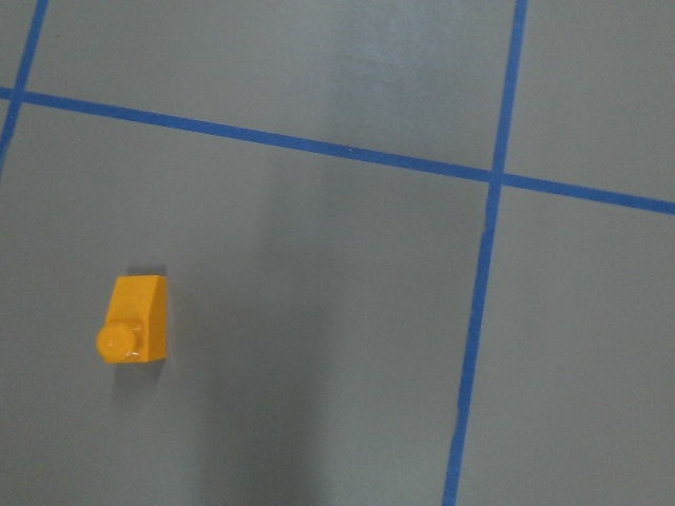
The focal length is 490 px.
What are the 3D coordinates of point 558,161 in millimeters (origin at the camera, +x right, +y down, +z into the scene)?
(179, -73, 397)

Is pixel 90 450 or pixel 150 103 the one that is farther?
pixel 150 103

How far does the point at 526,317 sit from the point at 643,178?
150 mm

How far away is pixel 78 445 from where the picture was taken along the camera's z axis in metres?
0.377

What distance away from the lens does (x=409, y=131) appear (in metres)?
0.402

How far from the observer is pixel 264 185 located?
1.306 feet

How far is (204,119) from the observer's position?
0.405m

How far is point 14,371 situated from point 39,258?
9.1cm

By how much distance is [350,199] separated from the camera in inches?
15.58

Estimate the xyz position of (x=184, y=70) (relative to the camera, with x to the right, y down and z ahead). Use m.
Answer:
(-0.130, -0.153, 0.409)

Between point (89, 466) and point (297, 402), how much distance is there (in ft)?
0.551

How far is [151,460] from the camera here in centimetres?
37.5

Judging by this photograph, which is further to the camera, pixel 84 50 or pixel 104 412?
pixel 84 50

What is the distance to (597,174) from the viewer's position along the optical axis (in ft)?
1.297

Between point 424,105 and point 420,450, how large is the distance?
0.275 m

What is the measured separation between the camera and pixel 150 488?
372mm

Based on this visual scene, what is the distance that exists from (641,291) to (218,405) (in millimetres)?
344

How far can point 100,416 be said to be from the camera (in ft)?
1.244

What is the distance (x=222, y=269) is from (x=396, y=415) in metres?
0.179

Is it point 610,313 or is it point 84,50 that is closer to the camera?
point 610,313

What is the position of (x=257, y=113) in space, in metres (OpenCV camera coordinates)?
(-0.067, -0.115, 0.405)
